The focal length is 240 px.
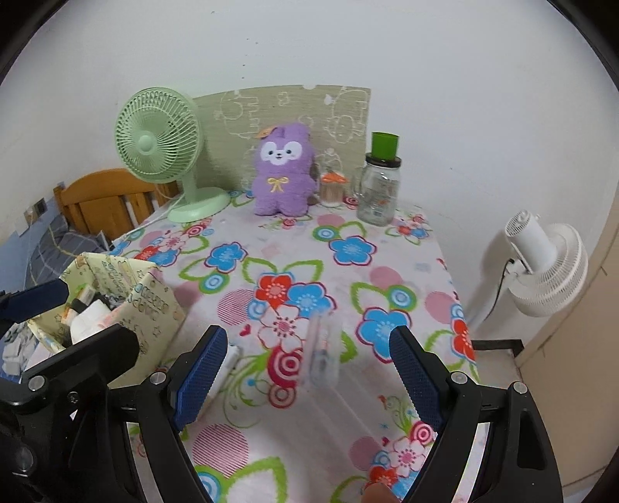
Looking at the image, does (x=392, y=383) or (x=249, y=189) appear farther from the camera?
(x=249, y=189)

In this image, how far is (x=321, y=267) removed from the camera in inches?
14.79

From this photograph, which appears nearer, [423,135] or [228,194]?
[423,135]

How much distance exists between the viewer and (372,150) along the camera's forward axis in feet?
1.328

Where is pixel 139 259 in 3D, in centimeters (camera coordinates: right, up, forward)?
(-34.1, 1.2, 39.8)

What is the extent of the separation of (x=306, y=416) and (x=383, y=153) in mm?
428

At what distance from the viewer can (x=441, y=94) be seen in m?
0.380

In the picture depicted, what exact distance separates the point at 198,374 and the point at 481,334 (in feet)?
4.039

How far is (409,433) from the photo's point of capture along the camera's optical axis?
179 millimetres

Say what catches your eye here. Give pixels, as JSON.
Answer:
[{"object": "white fan", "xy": [546, 263]}]

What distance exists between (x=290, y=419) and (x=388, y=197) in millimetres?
406

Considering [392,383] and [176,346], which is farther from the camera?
[176,346]

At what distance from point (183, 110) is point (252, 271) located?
32.6cm

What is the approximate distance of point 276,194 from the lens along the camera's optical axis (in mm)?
474

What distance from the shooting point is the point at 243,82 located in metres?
0.440

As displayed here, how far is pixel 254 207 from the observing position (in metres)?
0.542

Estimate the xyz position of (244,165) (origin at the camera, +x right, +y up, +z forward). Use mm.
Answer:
(-171, 268, 587)

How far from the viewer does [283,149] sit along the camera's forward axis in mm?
467
